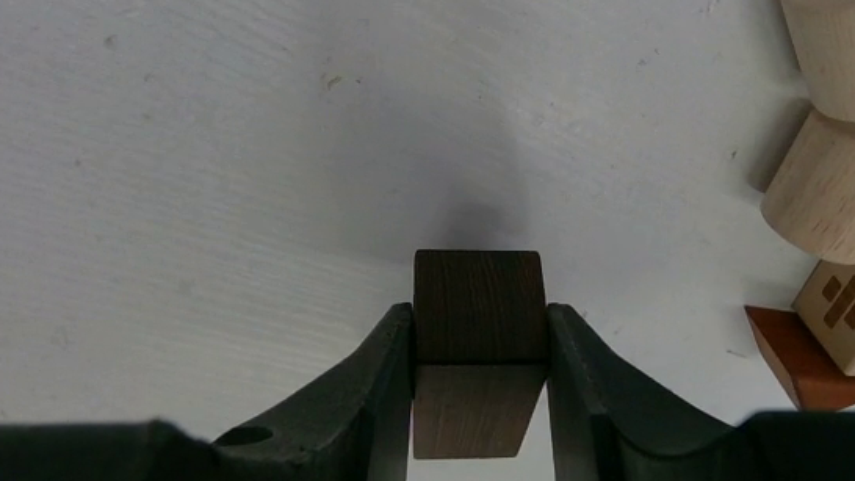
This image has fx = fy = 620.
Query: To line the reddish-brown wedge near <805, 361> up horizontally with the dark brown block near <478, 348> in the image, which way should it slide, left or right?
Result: Left
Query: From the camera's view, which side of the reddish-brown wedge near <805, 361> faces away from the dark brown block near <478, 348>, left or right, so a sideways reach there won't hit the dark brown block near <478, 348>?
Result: Right
